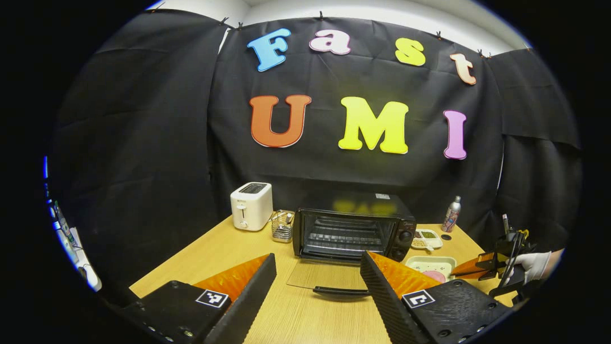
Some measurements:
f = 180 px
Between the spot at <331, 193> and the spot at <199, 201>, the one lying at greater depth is the spot at <199, 201>.
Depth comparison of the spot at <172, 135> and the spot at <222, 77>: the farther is the spot at <222, 77>.
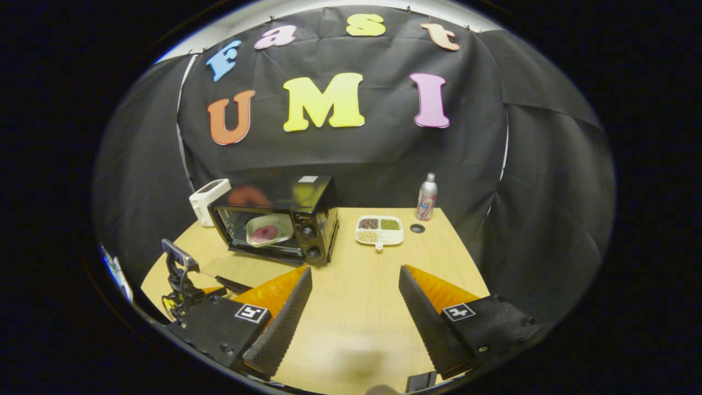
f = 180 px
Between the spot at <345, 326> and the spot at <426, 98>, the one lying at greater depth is the spot at <426, 98>.
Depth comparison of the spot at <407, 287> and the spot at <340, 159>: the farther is the spot at <340, 159>.
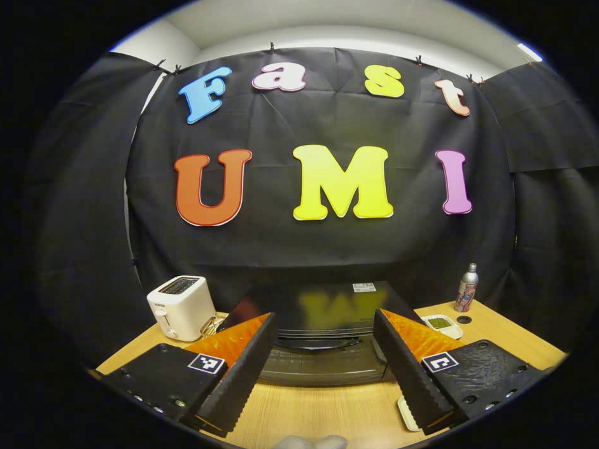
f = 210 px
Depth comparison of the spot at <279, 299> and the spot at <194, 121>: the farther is the spot at <194, 121>.
